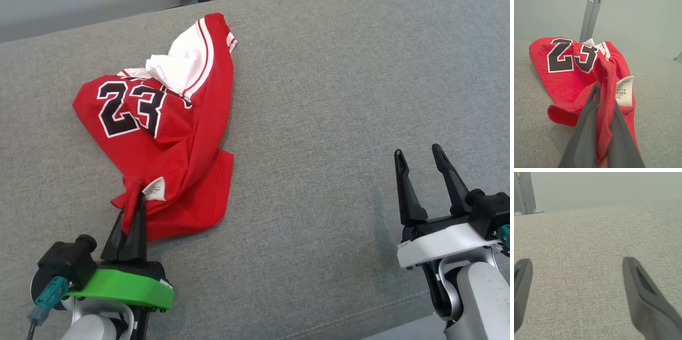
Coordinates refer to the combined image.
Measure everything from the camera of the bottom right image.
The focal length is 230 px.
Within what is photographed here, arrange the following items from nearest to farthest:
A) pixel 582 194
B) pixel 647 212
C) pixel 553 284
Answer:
pixel 553 284 → pixel 647 212 → pixel 582 194

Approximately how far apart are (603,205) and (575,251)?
0.50m

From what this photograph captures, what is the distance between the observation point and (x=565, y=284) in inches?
9.92

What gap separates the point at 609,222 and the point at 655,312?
1.016 ft

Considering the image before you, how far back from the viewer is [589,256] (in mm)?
294

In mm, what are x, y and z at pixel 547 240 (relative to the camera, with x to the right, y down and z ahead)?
(-74, -23, 327)

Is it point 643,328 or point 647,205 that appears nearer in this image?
point 643,328

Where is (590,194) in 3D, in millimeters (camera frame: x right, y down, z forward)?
(-26, -201, 740)

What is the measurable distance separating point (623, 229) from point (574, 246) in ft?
0.29

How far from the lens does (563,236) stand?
13.27 inches

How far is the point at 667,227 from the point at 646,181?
0.44 meters

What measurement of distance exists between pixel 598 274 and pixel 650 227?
14.1cm

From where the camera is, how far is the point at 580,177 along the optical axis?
70.1 cm

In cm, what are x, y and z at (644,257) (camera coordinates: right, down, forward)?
(5.7, 0.2, 29.5)

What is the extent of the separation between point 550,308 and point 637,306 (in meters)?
0.15

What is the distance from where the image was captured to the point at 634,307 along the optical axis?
90mm

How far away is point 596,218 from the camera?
0.40 metres

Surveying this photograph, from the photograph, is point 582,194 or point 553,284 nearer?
point 553,284

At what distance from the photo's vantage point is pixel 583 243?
321 millimetres

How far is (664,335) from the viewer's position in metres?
0.07

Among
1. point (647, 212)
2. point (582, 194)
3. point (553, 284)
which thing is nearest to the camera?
point (553, 284)

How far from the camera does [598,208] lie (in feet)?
1.45
